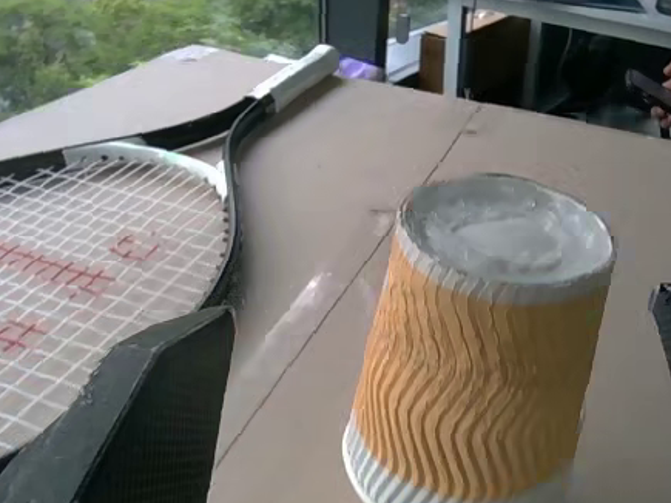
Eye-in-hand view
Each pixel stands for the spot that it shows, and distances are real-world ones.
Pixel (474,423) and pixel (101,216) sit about 36.1 centimetres from each other.
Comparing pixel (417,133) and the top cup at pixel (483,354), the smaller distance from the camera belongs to the top cup at pixel (483,354).
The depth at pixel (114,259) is 40.1 centimetres.
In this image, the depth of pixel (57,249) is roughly 40.9 centimetres.
